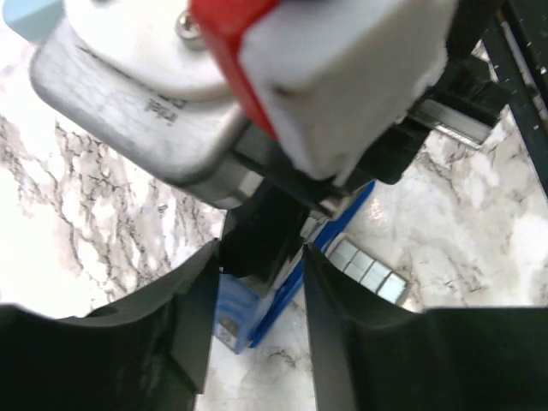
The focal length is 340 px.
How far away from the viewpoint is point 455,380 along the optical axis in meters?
0.030

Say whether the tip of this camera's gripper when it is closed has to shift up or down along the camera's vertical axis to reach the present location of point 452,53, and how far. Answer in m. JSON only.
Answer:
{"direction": "up", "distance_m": 0.068}

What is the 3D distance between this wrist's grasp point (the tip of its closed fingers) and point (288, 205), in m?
0.059

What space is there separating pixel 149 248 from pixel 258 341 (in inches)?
4.02

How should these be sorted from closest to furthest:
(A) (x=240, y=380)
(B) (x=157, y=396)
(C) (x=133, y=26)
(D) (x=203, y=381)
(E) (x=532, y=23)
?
(C) (x=133, y=26)
(B) (x=157, y=396)
(D) (x=203, y=381)
(A) (x=240, y=380)
(E) (x=532, y=23)

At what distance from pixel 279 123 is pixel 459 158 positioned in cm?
25.3

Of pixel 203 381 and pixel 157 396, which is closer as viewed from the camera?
pixel 157 396

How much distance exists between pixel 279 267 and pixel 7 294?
236 mm

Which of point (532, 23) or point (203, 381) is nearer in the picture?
point (203, 381)

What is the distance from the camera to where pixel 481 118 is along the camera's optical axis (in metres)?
0.084

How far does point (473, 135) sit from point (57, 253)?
27.2 centimetres

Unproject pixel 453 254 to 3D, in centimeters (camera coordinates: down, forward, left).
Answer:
(3.1, 23.2, -12.3)

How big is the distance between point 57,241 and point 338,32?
278 mm

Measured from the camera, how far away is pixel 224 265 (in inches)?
5.39

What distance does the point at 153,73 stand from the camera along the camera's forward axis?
4.7cm

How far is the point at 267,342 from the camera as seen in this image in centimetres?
22.4

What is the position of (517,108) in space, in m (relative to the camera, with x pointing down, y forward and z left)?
(-0.078, 0.257, -0.187)

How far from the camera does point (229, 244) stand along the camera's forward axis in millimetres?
128

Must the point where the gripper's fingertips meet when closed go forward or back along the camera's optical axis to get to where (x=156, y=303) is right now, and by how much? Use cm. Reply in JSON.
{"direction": "back", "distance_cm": 6.7}

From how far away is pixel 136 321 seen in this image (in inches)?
2.63

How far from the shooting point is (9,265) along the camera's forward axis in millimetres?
246

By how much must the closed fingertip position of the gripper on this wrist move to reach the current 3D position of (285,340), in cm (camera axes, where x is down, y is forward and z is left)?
(6.9, 7.5, -1.3)

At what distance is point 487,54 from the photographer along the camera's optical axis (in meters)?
0.270

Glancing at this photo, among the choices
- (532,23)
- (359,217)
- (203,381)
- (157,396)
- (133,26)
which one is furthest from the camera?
(532,23)

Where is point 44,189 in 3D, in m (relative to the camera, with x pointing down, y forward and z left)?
(-0.016, 0.259, 0.181)
